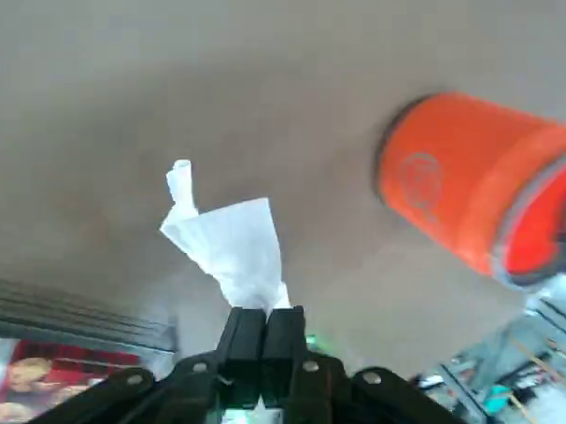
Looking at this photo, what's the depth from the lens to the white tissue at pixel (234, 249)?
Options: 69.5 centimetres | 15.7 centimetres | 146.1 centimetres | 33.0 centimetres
15.7 centimetres
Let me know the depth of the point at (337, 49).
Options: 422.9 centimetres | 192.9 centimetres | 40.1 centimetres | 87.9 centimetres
40.1 centimetres
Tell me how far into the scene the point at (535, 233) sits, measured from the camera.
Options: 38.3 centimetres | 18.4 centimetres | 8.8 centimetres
38.3 centimetres
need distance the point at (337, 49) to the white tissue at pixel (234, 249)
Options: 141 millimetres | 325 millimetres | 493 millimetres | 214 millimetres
325 millimetres
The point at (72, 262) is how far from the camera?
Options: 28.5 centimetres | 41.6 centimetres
41.6 centimetres
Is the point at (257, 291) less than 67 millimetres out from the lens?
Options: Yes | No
No
